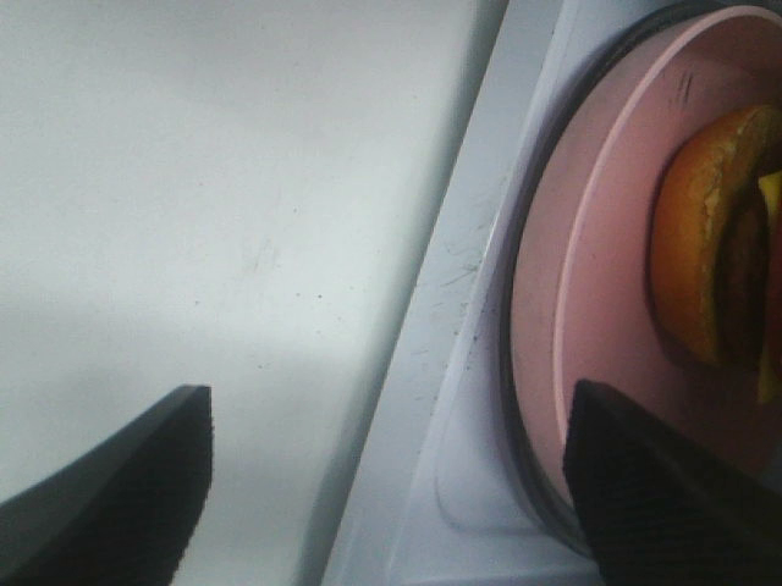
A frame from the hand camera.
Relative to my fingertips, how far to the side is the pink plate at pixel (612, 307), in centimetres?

Right by 8.8 centimetres.

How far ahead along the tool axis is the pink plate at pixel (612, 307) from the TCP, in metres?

About 0.112 metres.

